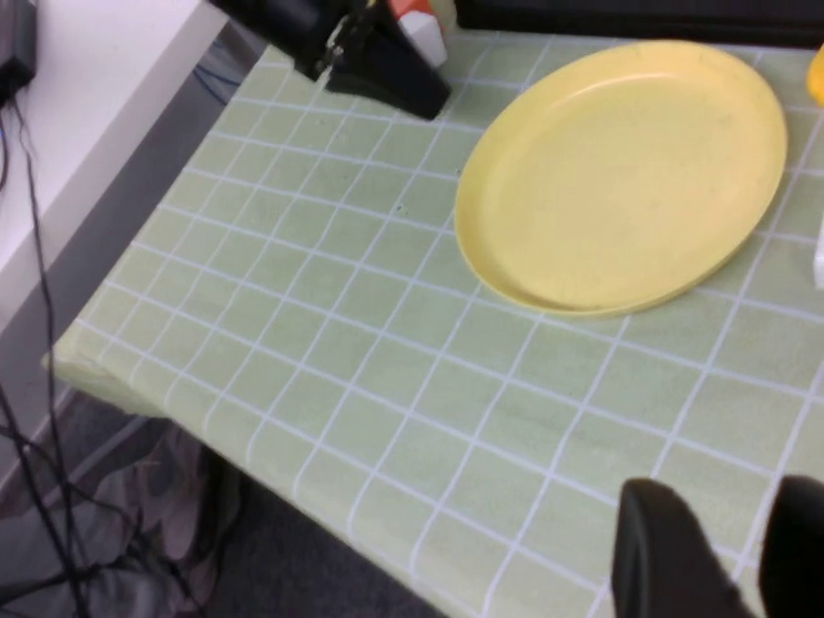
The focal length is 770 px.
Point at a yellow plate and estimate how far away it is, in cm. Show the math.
Location: (627, 173)
Opposite edges: (482, 277), (762, 81)
Apparent span = √((762 - 482)² + (277 - 81)²) = 342 px
Real span ≈ 18.4 cm
Depth = focal length × real span / apparent span = 770 × 18.4 / 342 = 41.4 cm
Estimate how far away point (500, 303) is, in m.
0.45
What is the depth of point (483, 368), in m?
0.44
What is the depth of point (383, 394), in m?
0.46
